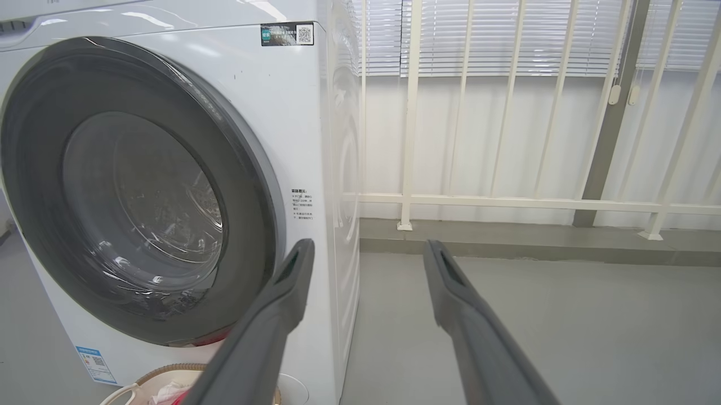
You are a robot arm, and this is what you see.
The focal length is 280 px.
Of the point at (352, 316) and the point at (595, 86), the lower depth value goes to the point at (352, 316).
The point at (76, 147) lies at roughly 16.8 inches from the camera.
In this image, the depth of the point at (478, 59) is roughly 45.6 inches.
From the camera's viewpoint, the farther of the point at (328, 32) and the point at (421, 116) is the point at (421, 116).
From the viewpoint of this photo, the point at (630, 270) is 43.3 inches away.
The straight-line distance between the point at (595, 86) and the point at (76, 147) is 66.9 inches.
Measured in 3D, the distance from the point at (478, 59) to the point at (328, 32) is 41.6 inches.
